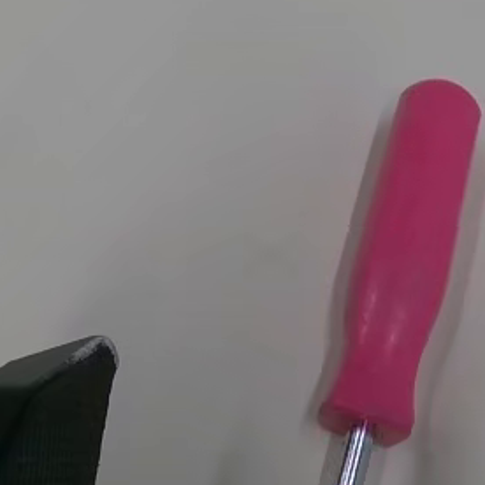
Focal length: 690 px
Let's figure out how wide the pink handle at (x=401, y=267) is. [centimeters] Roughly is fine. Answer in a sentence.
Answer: From the image, the width of the pink handle at (x=401, y=267) is estimated at 2 centimetres.
